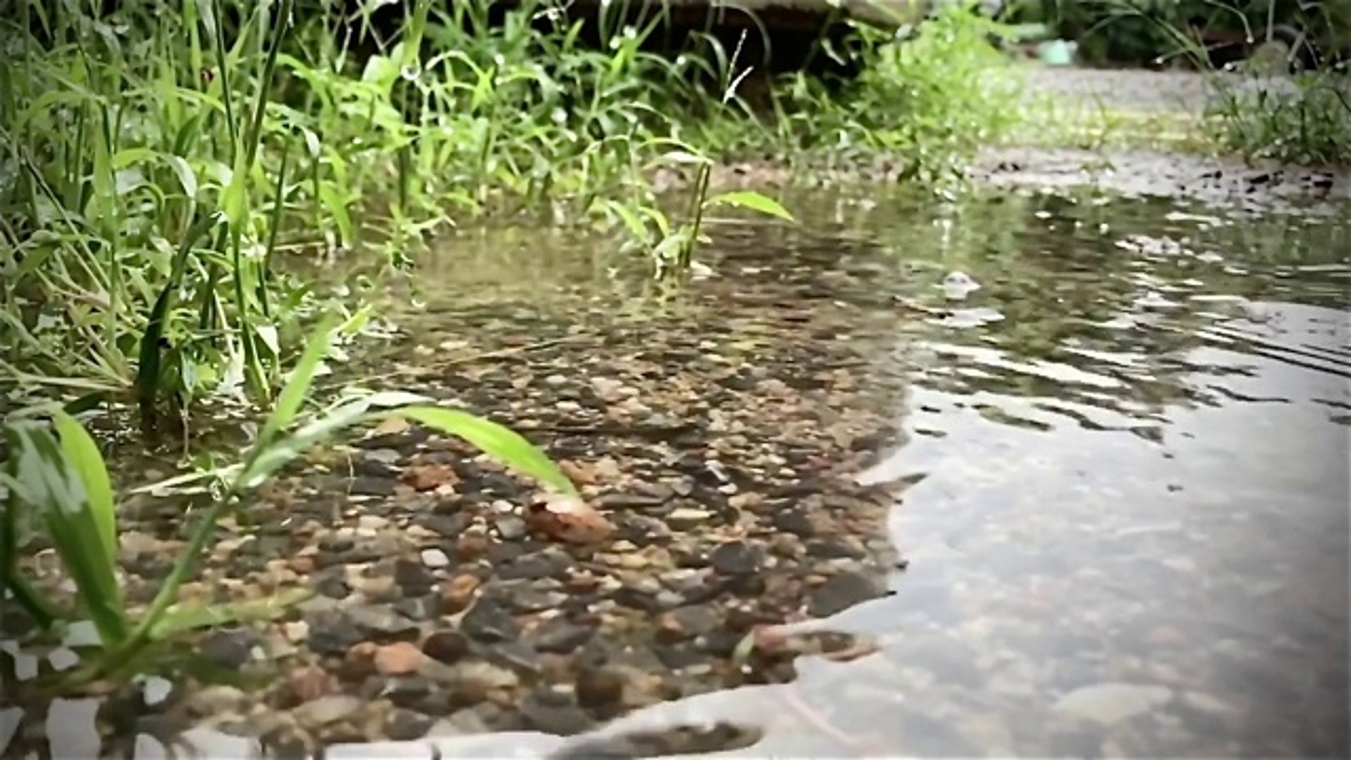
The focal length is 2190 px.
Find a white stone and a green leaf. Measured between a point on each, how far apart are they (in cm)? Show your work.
White stone: at (1111, 701), depth ≈ 77.9 cm
Green leaf: at (495, 444), depth ≈ 79.7 cm
Gap across the image ≈ 23.9 cm
Depth gap = 79.7 − 77.9 = 1.8 cm
Straight-line distance = √(gap across the image² + depth gap²) = √(23.9² + 1.8²) = 24.0 cm
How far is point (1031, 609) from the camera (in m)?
0.81
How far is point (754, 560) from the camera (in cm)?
84.4
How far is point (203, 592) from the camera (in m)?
0.82
